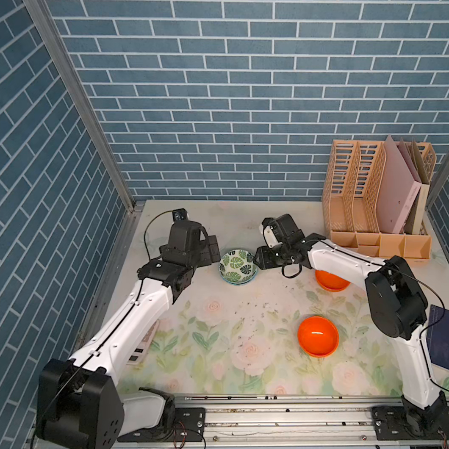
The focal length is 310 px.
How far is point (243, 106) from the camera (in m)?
0.96
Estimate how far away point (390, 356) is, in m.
0.86
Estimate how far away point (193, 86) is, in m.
0.91
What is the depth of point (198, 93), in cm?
93.1
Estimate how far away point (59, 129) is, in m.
0.85
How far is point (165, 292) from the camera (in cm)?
54.7
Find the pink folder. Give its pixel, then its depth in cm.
(400, 189), 90.9 cm
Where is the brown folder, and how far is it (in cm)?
(414, 225), 99.1 cm
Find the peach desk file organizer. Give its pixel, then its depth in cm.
(429, 155), 104.5 cm
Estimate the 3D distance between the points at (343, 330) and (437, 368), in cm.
26.2
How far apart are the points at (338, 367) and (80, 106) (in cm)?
105.9
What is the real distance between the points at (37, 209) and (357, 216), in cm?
99.6
